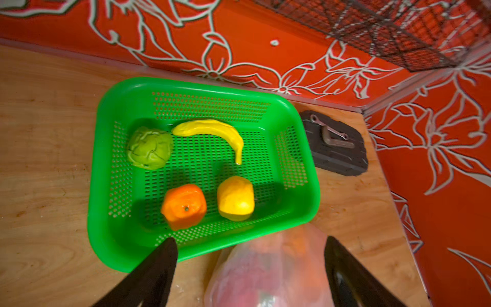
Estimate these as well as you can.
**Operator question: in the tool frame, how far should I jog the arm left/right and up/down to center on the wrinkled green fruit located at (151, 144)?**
6.1 inches to the left; 1.3 inches down

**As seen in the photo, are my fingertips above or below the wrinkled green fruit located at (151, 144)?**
below

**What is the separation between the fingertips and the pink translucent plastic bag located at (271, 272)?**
8.9 inches

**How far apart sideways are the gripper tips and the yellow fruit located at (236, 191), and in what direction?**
0.8 inches to the left

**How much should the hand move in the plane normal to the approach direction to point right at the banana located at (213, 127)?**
2.9 inches to the left; 1.7 inches down

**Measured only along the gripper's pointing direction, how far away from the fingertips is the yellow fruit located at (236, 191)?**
7.2 inches

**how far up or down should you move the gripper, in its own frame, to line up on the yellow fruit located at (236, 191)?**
4.6 inches down

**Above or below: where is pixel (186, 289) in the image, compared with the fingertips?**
below

